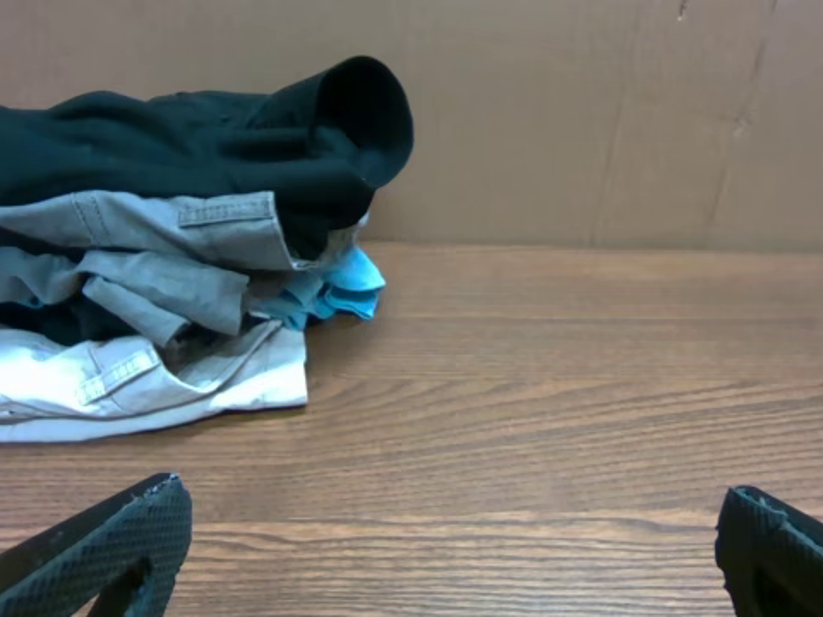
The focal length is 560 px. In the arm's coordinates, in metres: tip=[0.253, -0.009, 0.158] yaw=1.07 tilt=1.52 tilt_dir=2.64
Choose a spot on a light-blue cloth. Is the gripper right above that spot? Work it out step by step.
Light-blue cloth: at (331, 290)
Spot straight below the gripper: below the picture
Error right in the picture ≈ -0.094 m
Error up in the picture ≈ 0.346 m
Picture right, in the arm's axes = (cos(yaw), sin(yaw)) = (cos(1.07), sin(1.07)) = (0.480, 0.877)
Picture up, in the arm's axes = (-sin(yaw), cos(yaw)) = (-0.877, 0.480)
Move = error right × picture right + error up × picture up = -0.094 × (0.480, 0.877) + 0.346 × (-0.877, 0.480) = (-0.349, 0.084) m
Goal = tip + move = (0.253, -0.009) + (-0.349, 0.084) = (-0.096, 0.075) m
Length of the move = √((-0.349)² + 0.084²) = 0.359 m
Lined up (within 0.02 m)? 0.359 ≥ 0.02, so no
